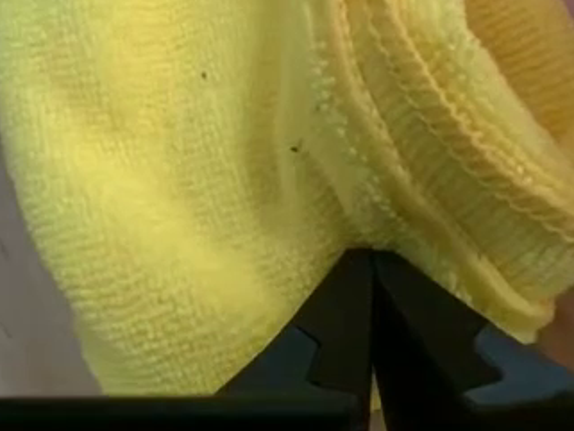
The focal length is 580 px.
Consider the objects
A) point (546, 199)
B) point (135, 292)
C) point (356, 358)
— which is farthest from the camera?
point (135, 292)

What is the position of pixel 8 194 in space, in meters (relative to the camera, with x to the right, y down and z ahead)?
(-0.075, -0.006, 0.160)

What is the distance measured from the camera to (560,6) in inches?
4.19

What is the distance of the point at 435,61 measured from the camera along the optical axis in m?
0.091

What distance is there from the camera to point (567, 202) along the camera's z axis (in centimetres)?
9.0

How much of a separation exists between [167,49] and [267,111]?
27 mm

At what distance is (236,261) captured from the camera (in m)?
0.111

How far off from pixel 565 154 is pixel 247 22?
6.6 centimetres

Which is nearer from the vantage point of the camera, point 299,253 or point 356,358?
point 356,358

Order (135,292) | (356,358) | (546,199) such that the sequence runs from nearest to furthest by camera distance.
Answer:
(356,358)
(546,199)
(135,292)

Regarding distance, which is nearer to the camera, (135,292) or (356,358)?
(356,358)

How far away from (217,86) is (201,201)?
24mm

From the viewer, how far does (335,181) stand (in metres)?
0.102

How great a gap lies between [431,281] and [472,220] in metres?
0.014

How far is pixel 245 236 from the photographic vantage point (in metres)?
0.111

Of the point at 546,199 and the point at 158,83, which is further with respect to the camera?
the point at 158,83

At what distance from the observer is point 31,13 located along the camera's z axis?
0.125 m

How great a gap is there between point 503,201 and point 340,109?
0.031m

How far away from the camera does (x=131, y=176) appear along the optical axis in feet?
0.384

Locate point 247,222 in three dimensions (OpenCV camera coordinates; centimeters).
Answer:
(-0.7, 0.1, 11.2)

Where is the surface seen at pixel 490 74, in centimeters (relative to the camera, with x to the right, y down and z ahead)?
(3.3, -2.3, 9.1)

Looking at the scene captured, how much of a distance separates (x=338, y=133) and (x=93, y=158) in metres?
0.052

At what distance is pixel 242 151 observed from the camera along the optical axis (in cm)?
11.4
